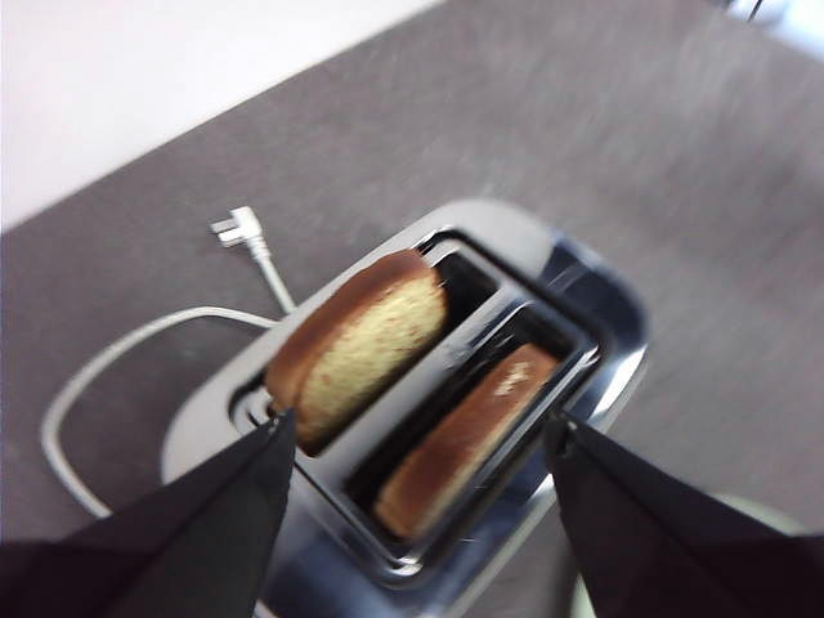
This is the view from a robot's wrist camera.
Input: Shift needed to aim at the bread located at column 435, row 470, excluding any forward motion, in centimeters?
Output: right: 0.6 cm / down: 8.2 cm
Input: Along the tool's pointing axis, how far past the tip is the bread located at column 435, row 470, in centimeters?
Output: 9.8 cm
